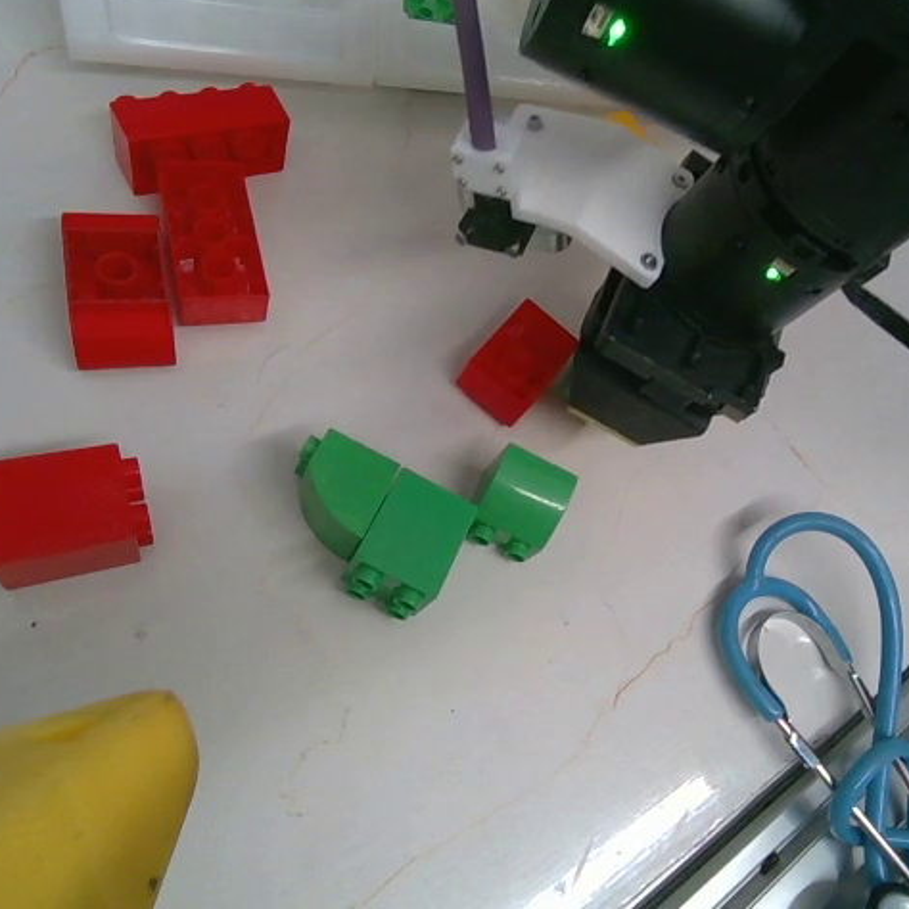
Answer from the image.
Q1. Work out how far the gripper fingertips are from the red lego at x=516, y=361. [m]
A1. 0.239

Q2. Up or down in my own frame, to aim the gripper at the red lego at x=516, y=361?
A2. down

